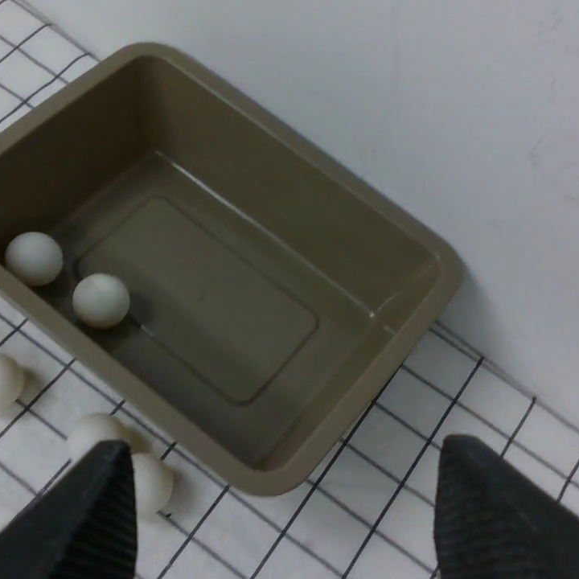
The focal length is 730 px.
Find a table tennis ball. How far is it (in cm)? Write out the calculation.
Location: (32, 252)
Edges: (12, 240), (56, 275)
Apparent size = √((56 - 12)² + (275 - 240)²) = 56 px
Real size ≈ 3.9 cm
Depth = focal length × real size / apparent size = 730 × 3.9 / 56 = 50.8 cm
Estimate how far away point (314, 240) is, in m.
0.568
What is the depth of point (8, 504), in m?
0.477
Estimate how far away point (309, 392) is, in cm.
53.5
